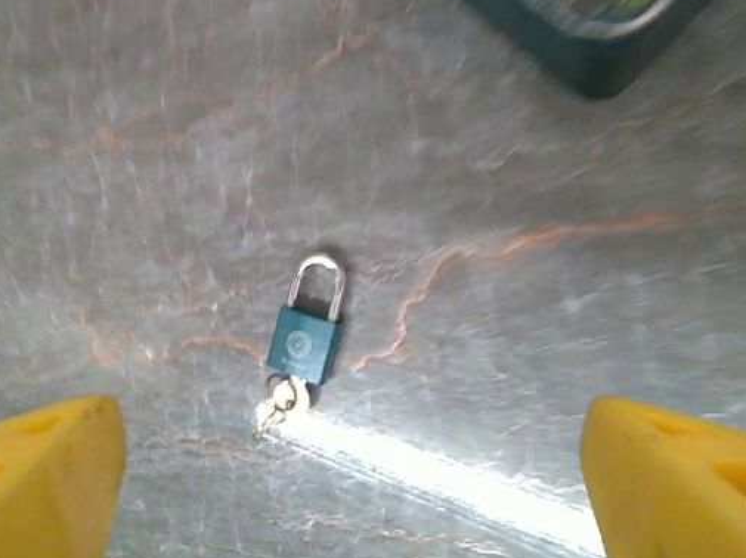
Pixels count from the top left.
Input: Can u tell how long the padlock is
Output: Roughly 4.7 cm at its longest.
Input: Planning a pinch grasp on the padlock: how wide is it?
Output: 2.3 cm wide.
